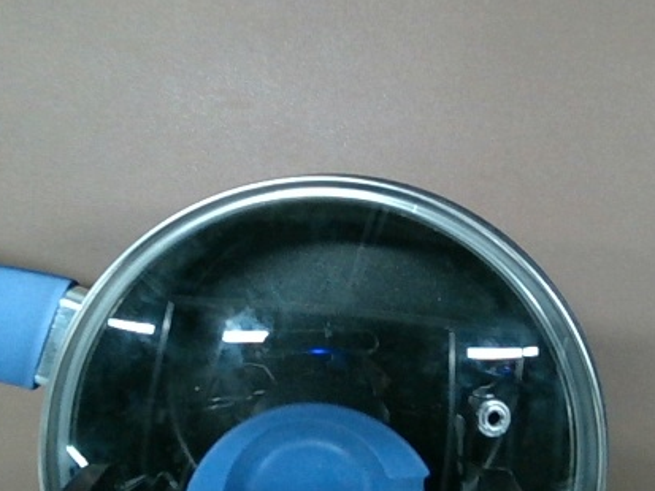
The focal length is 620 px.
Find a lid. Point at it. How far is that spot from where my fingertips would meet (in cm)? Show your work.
Where the fingertips would meet: pixel (299, 479), depth ≈ 16.4 cm
Lid: pixel (359, 295), depth ≈ 18.8 cm
Ahead = object depth - fingertip depth = 18.8 - 16.4 = 2.4 cm
Right of the fingertips ≈ 1.7 cm
Down from the fingertips ≈ -4.8 cm
Total distance = √(ahead² + right² + down²) = √(2.4² + 1.7² + (-4.8)²) = 5.6 cm
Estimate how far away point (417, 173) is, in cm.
26.2
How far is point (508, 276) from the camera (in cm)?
18.1
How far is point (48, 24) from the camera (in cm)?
26.5
